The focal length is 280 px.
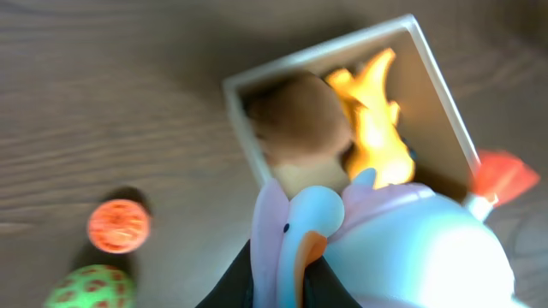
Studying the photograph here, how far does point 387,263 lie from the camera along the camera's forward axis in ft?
0.341

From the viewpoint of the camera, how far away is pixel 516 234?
36.7cm

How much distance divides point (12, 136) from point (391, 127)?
0.394 m

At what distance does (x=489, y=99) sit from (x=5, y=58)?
1.940 feet

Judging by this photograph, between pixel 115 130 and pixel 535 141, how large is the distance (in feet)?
1.799

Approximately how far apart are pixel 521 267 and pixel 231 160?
403 millimetres

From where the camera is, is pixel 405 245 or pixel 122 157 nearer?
pixel 405 245

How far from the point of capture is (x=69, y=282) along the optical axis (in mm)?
236

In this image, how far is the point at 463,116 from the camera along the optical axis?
37.4 centimetres

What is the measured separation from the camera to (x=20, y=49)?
0.970ft

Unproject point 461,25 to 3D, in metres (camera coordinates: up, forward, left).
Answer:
(0.183, 0.390, -0.263)

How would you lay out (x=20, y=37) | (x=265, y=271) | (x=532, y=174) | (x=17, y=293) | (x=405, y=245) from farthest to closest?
(x=532, y=174)
(x=20, y=37)
(x=17, y=293)
(x=405, y=245)
(x=265, y=271)

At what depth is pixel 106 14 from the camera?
314mm

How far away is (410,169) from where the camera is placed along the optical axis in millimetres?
287

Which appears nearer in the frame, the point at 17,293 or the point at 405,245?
the point at 405,245

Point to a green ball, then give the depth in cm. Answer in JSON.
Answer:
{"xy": [90, 287], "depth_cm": 23.3}

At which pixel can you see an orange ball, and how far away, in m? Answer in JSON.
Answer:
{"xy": [118, 226], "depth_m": 0.269}

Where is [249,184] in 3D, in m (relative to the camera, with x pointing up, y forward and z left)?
(-0.034, 0.319, 0.031)

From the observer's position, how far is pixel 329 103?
0.270 m
